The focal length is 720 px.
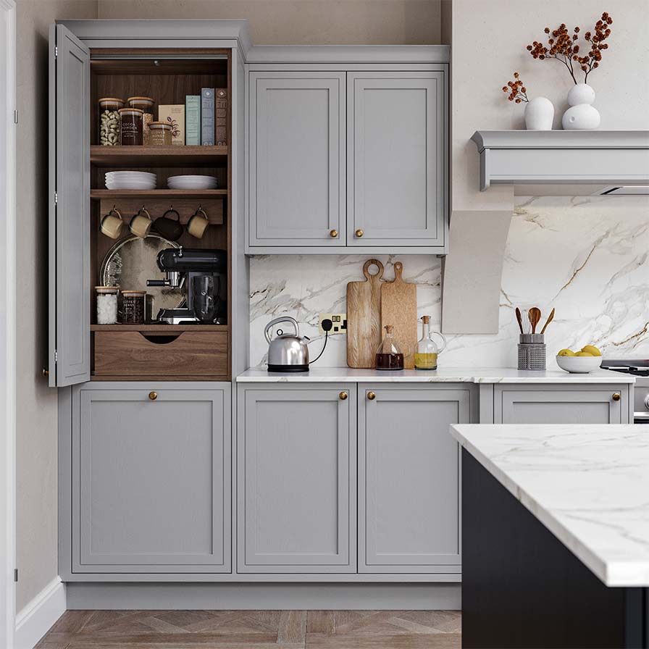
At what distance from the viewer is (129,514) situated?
9.52ft

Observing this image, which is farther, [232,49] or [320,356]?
[320,356]

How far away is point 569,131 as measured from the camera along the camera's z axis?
290 cm

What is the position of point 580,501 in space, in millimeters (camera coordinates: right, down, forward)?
(381, 263, 1068)

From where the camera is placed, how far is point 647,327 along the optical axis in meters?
3.43

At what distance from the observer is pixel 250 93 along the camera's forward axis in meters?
3.10

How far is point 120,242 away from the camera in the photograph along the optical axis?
10.6ft

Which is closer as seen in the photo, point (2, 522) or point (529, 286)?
point (2, 522)

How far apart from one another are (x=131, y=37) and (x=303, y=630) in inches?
96.2

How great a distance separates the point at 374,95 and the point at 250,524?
188cm

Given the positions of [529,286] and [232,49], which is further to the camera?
[529,286]

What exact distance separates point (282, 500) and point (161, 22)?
1.98m

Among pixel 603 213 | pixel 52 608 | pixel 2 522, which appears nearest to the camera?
pixel 2 522

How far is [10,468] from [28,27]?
5.09 feet

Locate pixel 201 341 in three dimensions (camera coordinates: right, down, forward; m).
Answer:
(-0.50, 0.07, 2.92)

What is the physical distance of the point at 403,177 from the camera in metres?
3.11

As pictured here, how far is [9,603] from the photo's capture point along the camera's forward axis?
2.41m

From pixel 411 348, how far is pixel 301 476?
2.78 ft

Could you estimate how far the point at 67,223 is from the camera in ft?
8.64

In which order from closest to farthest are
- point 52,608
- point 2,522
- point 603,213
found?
point 2,522 < point 52,608 < point 603,213

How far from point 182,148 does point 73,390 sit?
3.53 feet

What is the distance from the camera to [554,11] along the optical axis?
3029 millimetres

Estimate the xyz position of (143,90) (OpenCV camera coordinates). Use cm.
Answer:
(-82, -106, 325)
